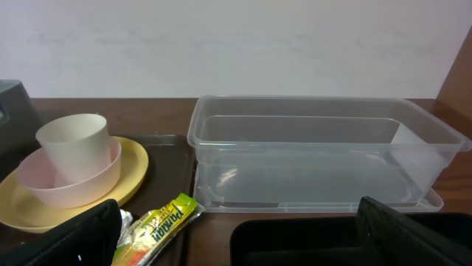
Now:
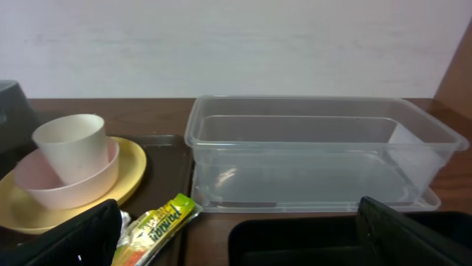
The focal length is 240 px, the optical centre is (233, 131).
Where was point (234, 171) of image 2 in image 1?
[235, 171]
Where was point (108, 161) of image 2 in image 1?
[111, 161]
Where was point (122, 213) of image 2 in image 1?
[124, 212]
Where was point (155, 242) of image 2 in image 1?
[157, 242]
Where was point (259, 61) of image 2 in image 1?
[261, 61]
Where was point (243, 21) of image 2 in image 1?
[245, 21]
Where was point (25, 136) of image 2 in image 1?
[28, 135]
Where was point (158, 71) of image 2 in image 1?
[160, 71]
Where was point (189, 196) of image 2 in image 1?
[191, 196]
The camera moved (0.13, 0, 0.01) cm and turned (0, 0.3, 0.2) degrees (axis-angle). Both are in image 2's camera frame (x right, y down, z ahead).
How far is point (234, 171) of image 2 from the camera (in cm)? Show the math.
Match in image 1: (235, 171)
Lens distortion: small
Without the rotation = (235, 171) rotated by (0, -0.3, -0.2) degrees = (234, 171)
Shift in x = 234 − 234 = 0 px, too small to triangulate
Depth ≈ 28.4 cm
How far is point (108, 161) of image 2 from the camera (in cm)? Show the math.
Match in image 1: (111, 161)
Lens distortion: small
Without the rotation = (111, 161) rotated by (0, -0.3, -0.2) degrees = (110, 162)
Shift in x = 110 − 108 = 2 px, too small to triangulate
Depth ≈ 32.0 cm
